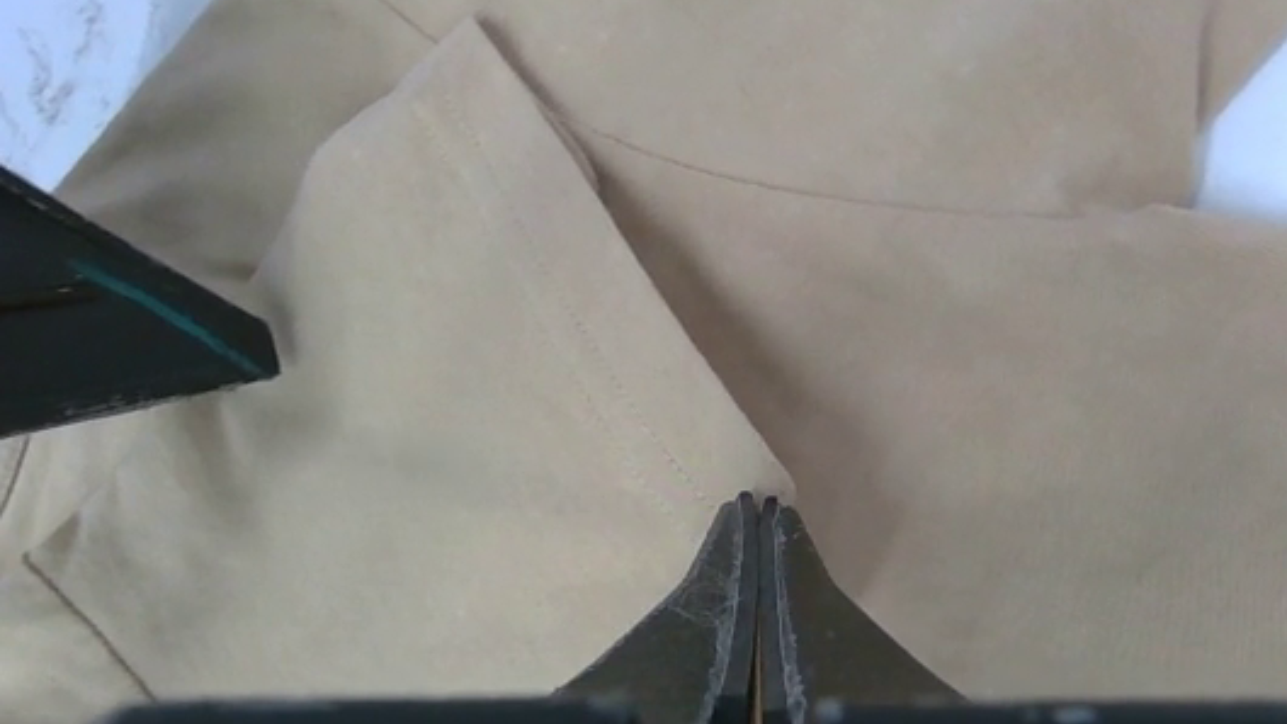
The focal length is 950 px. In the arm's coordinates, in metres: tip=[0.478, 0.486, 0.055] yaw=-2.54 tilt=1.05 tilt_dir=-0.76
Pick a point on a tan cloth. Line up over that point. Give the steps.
Tan cloth: pixel (882, 76)
Spot straight below the gripper: (816, 529)
Offset right in the picture ≈ 0.016 m
Offset up in the picture ≈ 0.085 m
Picture right, in the arm's axes = (cos(yaw), sin(yaw)) = (cos(-2.54), sin(-2.54)) = (-0.824, -0.566)
Picture up, in the arm's axes = (-sin(yaw), cos(yaw)) = (0.566, -0.824)
Move = offset right × picture right + offset up × picture up = 0.016 × (-0.824, -0.566) + 0.085 × (0.566, -0.824) = (0.035, -0.079) m
Target = tip + move = (0.478, 0.486) + (0.035, -0.079) = (0.513, 0.407) m
Length of the move = √(0.035² + (-0.079)²) = 0.086 m
Lined up before the move (within 0.02 m)? 0.086 ≥ 0.02, so no
